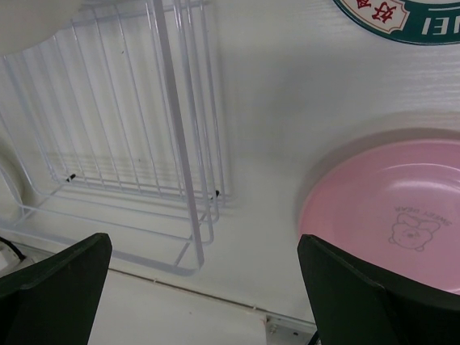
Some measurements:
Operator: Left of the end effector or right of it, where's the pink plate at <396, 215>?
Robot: right
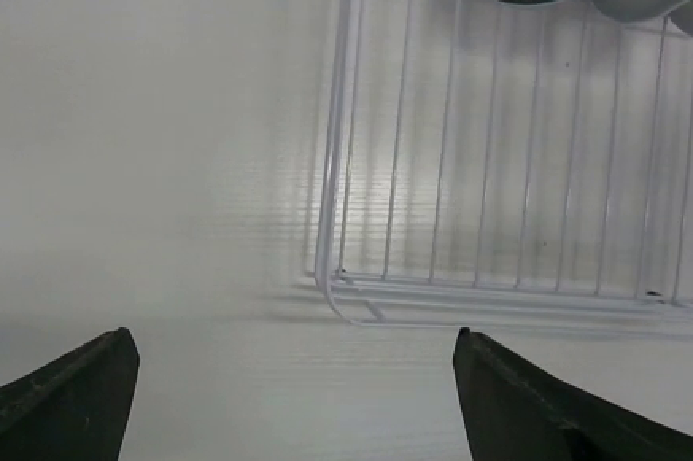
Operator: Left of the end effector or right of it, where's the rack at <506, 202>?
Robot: right
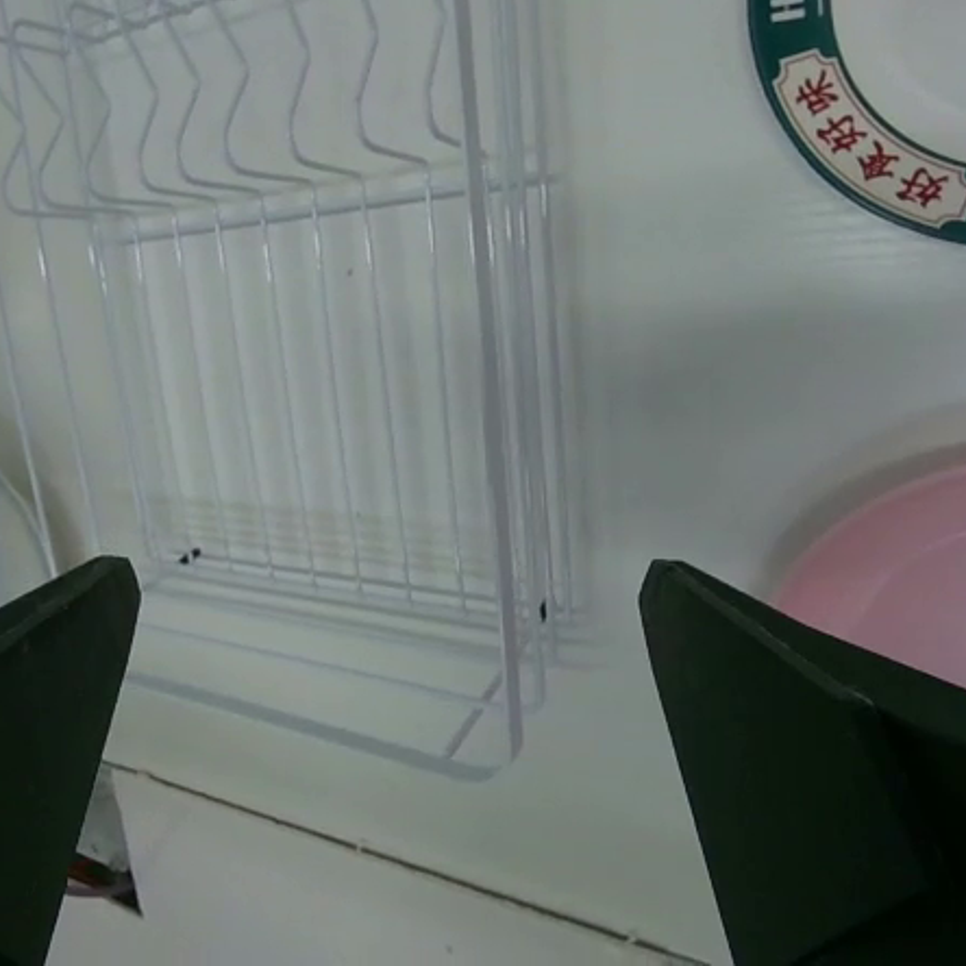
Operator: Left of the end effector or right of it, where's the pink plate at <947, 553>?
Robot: right
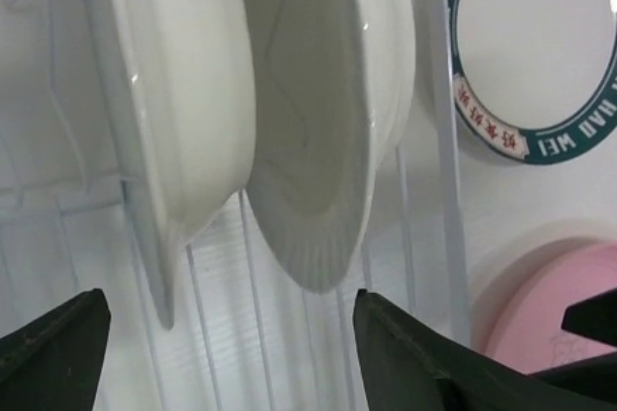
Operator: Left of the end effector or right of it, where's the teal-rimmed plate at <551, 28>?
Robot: right
